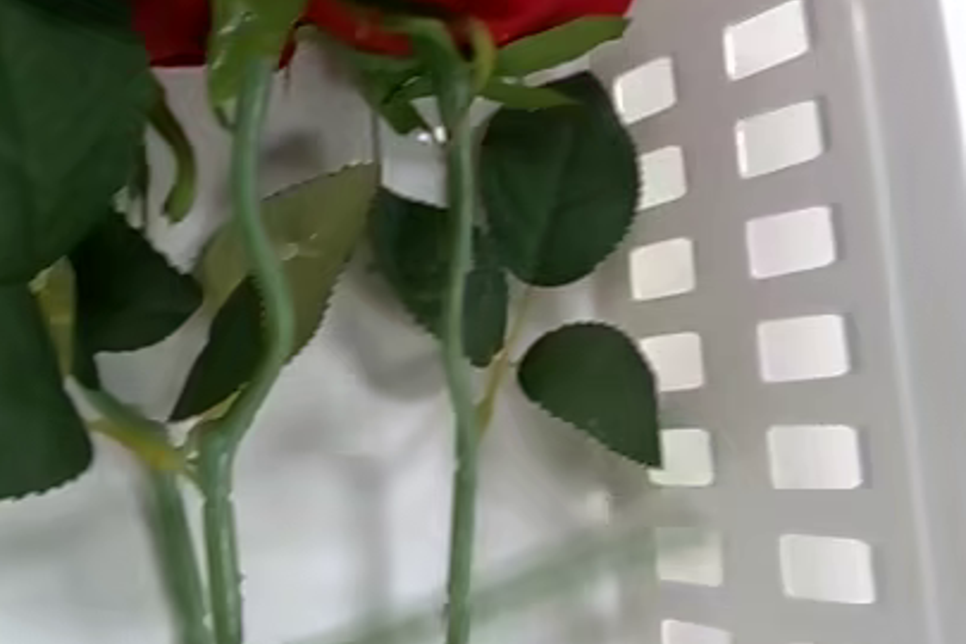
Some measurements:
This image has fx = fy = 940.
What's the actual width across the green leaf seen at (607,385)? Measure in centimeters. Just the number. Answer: 3.6
